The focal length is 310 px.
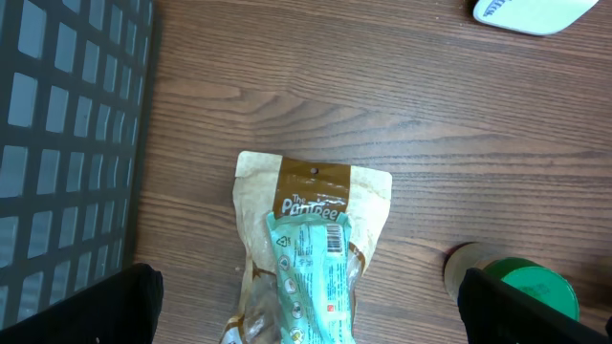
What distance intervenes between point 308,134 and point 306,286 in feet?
0.477

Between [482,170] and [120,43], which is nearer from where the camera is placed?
[120,43]

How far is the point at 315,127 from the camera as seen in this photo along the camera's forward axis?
316 mm

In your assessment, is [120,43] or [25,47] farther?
[120,43]

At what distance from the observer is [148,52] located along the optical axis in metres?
0.280

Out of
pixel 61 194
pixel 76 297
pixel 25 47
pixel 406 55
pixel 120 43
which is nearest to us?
pixel 76 297

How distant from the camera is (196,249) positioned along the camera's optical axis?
31.6 cm

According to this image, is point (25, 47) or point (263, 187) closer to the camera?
point (25, 47)

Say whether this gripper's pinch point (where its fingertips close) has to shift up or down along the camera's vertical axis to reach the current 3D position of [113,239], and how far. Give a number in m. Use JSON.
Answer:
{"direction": "down", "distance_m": 0.021}

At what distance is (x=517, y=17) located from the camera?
0.951 ft

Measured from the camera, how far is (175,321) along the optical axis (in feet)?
1.037

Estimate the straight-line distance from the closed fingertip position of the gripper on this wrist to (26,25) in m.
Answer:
0.180

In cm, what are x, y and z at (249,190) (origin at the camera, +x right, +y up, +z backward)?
(-5.5, -1.7, -29.5)

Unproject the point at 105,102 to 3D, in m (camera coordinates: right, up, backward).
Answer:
(-0.144, 0.050, -0.221)

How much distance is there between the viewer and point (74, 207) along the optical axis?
20.0 cm

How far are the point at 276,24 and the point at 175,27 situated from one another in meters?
0.106

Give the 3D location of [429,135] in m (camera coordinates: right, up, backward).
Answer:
(0.124, 0.038, -0.314)

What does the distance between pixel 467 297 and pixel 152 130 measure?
0.318 m

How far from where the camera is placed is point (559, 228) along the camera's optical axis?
12.19 inches

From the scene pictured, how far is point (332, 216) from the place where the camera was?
11.22 inches

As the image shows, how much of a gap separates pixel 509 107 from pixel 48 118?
1.239 ft

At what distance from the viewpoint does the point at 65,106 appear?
182 millimetres

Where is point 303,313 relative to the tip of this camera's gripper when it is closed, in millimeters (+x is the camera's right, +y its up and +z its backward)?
(-2, -77, -147)

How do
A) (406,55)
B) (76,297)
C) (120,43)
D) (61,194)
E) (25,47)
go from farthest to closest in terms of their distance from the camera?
1. (406,55)
2. (120,43)
3. (61,194)
4. (25,47)
5. (76,297)

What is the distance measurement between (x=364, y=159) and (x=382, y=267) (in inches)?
4.34

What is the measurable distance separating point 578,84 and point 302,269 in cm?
33.0

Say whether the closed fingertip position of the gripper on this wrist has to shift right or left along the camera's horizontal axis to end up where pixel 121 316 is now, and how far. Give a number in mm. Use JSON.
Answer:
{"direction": "left", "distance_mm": 47}
